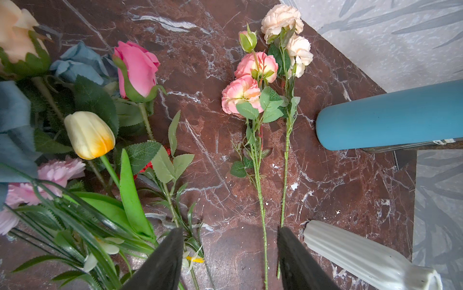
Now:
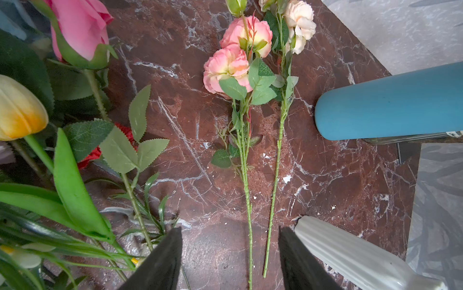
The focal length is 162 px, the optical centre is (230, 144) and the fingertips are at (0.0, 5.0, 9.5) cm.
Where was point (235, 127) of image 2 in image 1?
[249, 142]
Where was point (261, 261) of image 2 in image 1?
[274, 262]
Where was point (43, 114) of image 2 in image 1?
[113, 139]
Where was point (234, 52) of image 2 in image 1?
[248, 82]
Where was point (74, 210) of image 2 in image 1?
[130, 213]
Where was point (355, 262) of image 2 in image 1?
[360, 257]
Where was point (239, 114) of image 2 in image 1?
[252, 130]
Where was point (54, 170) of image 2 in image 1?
[120, 181]
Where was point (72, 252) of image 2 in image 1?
[133, 246]
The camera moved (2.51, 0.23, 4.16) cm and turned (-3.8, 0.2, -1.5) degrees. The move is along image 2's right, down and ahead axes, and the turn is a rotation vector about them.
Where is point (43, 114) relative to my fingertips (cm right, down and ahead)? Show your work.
In image 1: (113, 139)
Lens distortion: small
Corrected for the turn = (113, 139) rotated by (3.8, -0.2, 1.5) degrees = (112, 125)
Parallax in x = 112 - 43 = 69 px
Pixels from centre = 112 - 230 = -118 px
Depth = (focal length × move right - pixels from centre × move ahead) / parallax = (162 × 2.51 - (-118) × 4.16) / 69 = (406.62 - (-490.88)) / 69 = 897.5 / 69 = 13.0 cm
Right of the camera ≈ -15.1 cm
Down from the camera ≈ -2.2 cm
From the fingertips = (right, down, depth) - fingertips = (-15.1, -2.2, 13.0) - (0.0, 5.0, 9.5) = (-15.1, -7.2, 3.5) cm
Between the fingers? no
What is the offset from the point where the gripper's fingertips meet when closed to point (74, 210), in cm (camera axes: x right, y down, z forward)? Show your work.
In image 1: (130, 213)
Lens distortion: small
Corrected for the turn = (130, 213) rotated by (3.8, -0.2, 1.5) degrees = (130, 198)
Parallax in x = 130 - 74 = 56 px
Pixels from centre = 130 - 230 = -100 px
Depth = (focal length × move right - pixels from centre × move ahead) / parallax = (162 × 2.51 - (-100) × 4.16) / 56 = (406.62 - (-416)) / 56 = 822.62 / 56 = 14.7 cm
Right of the camera ≈ -14.2 cm
Down from the camera ≈ 5.6 cm
From the fingertips = (right, down, depth) - fingertips = (-14.2, 5.6, 14.7) - (0.0, 5.0, 9.5) = (-14.2, 0.6, 5.2) cm
Between the fingers? no
